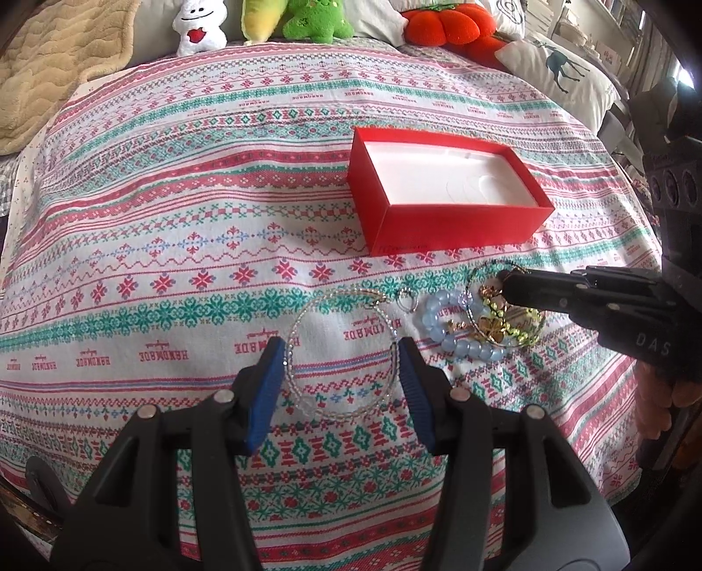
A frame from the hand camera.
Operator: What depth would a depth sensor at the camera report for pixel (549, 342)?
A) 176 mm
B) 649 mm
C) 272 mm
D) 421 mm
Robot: A
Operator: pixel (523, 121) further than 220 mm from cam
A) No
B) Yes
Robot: B
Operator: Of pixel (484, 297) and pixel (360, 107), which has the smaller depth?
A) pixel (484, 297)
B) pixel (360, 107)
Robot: A
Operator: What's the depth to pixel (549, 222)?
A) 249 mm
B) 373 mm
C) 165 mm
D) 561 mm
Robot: A
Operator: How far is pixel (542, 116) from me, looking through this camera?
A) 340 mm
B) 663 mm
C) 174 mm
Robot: A
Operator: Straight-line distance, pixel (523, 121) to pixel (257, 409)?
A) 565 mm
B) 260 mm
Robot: A
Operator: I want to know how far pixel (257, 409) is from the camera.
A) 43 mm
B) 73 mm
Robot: B
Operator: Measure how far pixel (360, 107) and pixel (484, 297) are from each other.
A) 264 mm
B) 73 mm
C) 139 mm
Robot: A
